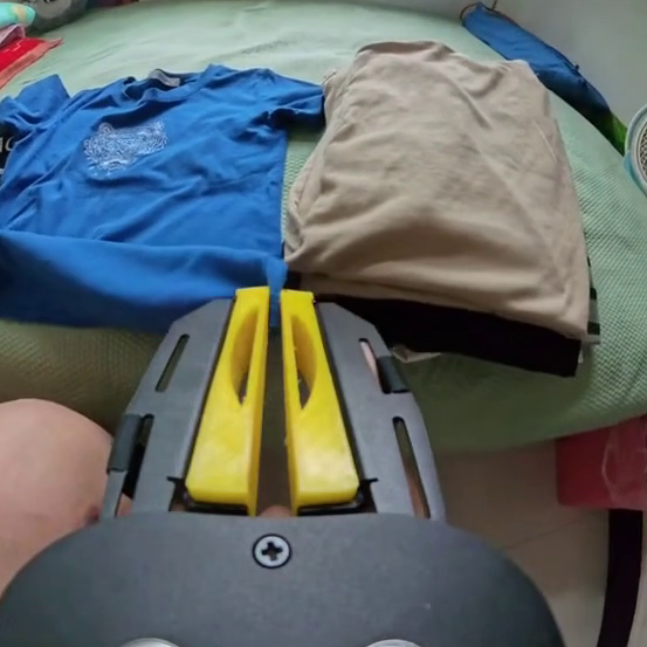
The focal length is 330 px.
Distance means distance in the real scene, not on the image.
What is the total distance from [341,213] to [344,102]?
0.161m

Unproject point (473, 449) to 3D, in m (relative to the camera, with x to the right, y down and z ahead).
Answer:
(0.171, 0.142, 0.339)

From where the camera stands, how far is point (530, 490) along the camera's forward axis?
810 mm

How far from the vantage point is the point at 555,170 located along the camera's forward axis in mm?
274

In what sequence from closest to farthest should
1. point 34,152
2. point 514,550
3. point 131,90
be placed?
point 34,152 → point 131,90 → point 514,550

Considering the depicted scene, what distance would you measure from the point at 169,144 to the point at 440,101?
14.60 inches

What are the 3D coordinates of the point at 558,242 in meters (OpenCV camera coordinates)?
(0.216, -0.069, 0.254)

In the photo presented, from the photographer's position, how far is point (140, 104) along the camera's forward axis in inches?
16.41

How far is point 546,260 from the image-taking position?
0.246 meters

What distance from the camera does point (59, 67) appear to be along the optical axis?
563 mm

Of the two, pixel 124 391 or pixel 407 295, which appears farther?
pixel 124 391

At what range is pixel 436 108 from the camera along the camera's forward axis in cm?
27.2

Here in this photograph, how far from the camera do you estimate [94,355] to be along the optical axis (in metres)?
0.273

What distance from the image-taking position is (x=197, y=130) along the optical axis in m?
0.410

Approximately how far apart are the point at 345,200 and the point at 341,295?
7.3cm

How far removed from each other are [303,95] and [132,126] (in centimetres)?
29.4

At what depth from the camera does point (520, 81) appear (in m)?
0.304

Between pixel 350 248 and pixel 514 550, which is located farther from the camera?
pixel 514 550

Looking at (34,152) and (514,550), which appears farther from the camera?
(514,550)

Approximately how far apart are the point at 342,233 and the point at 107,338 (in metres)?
0.242

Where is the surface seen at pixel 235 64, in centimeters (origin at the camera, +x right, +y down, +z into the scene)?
(-17.1, -54.5, 54.1)

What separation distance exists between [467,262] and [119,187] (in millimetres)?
416

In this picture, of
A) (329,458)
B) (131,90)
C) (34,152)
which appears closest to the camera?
(329,458)
